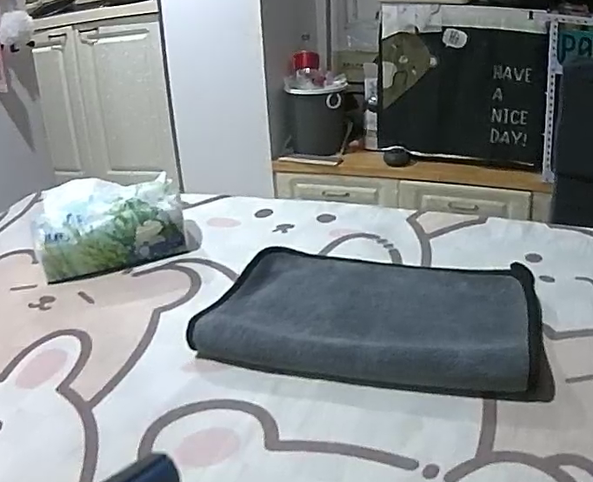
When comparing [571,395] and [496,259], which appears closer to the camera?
[571,395]

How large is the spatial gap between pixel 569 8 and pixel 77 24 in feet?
6.497

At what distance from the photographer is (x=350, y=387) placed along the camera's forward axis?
1.701 ft

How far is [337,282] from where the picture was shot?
2.146ft

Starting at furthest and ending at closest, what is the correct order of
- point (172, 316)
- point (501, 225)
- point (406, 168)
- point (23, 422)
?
point (406, 168), point (501, 225), point (172, 316), point (23, 422)

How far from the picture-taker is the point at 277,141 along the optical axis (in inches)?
100.78

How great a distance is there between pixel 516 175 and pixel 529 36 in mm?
510

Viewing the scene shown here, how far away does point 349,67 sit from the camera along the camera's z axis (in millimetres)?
2676

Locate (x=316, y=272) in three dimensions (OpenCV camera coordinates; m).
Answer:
(0.020, 0.033, 0.673)

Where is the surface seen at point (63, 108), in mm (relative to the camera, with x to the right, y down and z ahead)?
(-1084, -624, 2826)

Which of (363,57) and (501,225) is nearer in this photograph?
(501,225)

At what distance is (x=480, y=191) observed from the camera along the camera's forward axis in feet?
7.378

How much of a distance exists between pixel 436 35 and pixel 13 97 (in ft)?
4.798

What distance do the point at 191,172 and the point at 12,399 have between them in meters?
2.221

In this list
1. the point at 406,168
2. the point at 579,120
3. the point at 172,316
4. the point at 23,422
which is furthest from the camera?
the point at 406,168

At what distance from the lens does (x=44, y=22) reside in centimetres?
265.2

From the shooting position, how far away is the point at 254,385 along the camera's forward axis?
1.745 feet

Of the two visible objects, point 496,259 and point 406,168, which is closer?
point 496,259

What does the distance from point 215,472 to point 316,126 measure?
213.1 cm

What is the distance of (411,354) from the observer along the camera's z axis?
1.681 feet

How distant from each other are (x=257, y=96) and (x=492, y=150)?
35.46 inches

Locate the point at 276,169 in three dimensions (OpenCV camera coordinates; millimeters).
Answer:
(-84, -283, 2555)

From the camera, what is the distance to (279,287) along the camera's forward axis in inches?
25.60
